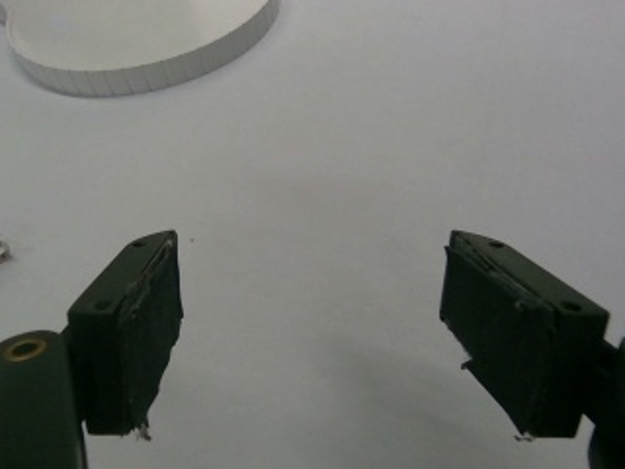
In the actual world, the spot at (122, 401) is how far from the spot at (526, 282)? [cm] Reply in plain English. The segment joining the spot at (122, 401) and the spot at (526, 282) has a length of 7.1 cm.
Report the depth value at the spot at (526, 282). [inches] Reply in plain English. The depth of the spot at (526, 282) is 3.1 in.
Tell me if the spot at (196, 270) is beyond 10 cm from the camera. yes
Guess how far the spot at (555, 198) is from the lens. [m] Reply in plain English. Looking through the camera, the spot at (555, 198) is about 0.173 m away.
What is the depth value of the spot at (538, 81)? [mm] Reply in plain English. The spot at (538, 81) appears at a camera distance of 213 mm.
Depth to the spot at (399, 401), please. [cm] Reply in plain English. Looking through the camera, the spot at (399, 401) is about 13.0 cm away.
